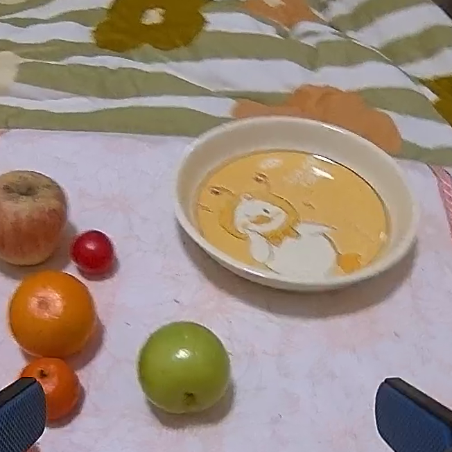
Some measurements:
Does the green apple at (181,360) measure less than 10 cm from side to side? Yep.
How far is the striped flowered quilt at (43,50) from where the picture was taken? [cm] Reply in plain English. 99 cm from the camera.
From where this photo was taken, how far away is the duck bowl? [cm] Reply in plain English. I'd say 47 cm.
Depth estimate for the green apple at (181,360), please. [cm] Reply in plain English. Estimated at 29 cm.
